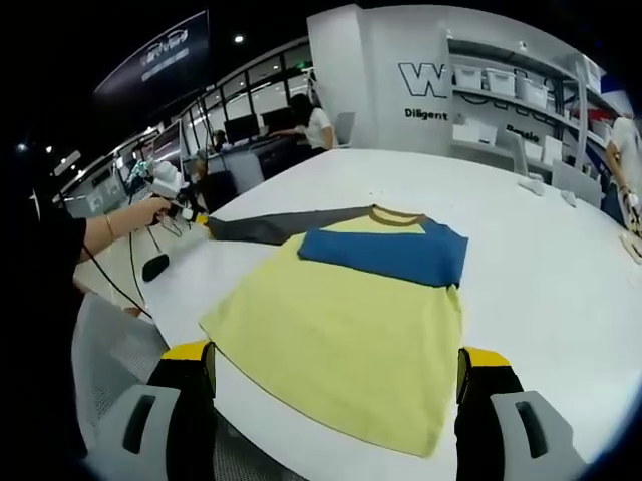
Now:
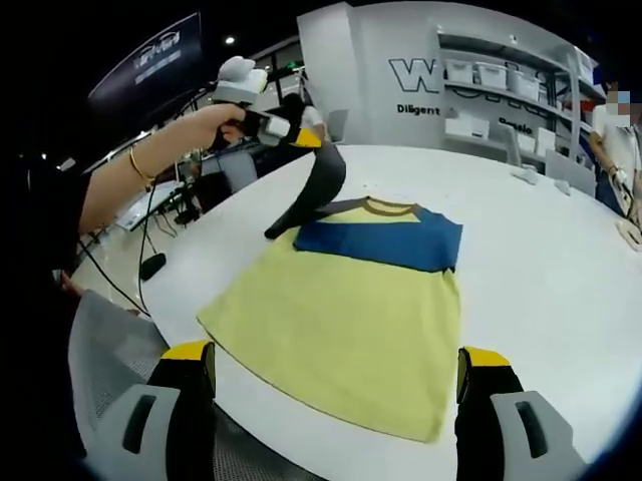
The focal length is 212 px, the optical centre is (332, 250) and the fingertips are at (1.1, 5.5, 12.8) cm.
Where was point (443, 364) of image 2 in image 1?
[442, 379]
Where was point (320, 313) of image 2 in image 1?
[322, 324]
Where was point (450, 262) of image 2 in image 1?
[455, 277]
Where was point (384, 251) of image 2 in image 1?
[389, 262]
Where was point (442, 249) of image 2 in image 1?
[447, 263]
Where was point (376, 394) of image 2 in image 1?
[374, 407]
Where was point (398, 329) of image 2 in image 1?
[399, 343]
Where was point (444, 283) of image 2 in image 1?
[448, 298]
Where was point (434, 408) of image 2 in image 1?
[431, 423]
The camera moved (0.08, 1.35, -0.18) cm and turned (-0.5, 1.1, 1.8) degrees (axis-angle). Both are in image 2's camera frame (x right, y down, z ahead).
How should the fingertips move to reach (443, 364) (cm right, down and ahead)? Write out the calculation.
In image 1: (442, 379)
Lens distortion: too large to triangulate
Estimated depth: about 18.7 cm
Right of the camera: about 12.4 cm
Down from the camera: about 12.6 cm
From the fingertips = (right, down, depth) - fingertips = (12.4, 12.6, 18.7) - (1.1, 5.5, 12.8) = (11.3, 7.1, 5.9) cm
Would the fingertips close on that exact spot? no
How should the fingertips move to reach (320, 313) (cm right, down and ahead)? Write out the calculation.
In image 1: (322, 324)
Lens distortion: small
Corrected for the turn = (322, 324) rotated by (0.5, -1.1, -1.8) degrees = (320, 322)
Shift in y = 322 - 313 = 9 px, too small to triangulate
Estimated depth: about 27.2 cm
Right of the camera: about -1.6 cm
Down from the camera: about 8.3 cm
From the fingertips = (right, down, depth) - fingertips = (-1.6, 8.3, 27.2) - (1.1, 5.5, 12.8) = (-2.7, 2.8, 14.4) cm
Would the fingertips close on that exact spot? no
